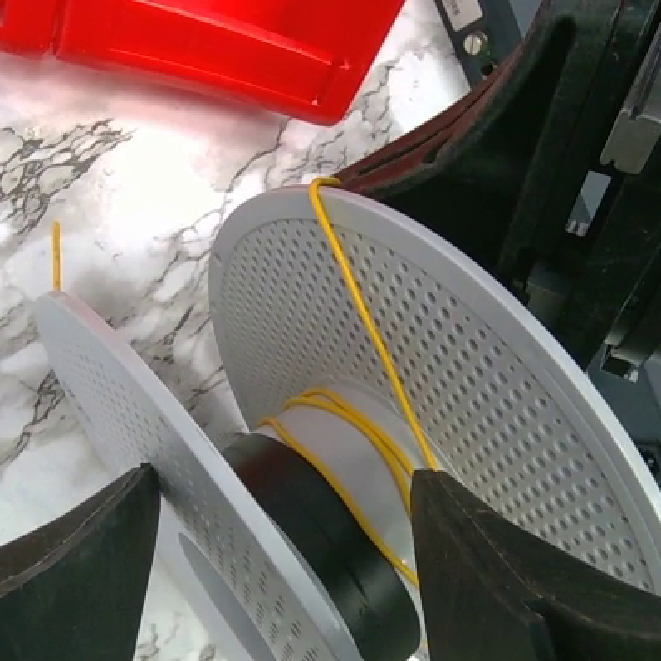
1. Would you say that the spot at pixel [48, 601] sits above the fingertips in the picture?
No
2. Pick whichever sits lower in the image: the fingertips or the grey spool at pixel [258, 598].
The grey spool at pixel [258, 598]
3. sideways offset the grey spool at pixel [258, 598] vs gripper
0.6 cm left
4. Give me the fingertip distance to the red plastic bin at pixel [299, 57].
Roughly 19.0 cm
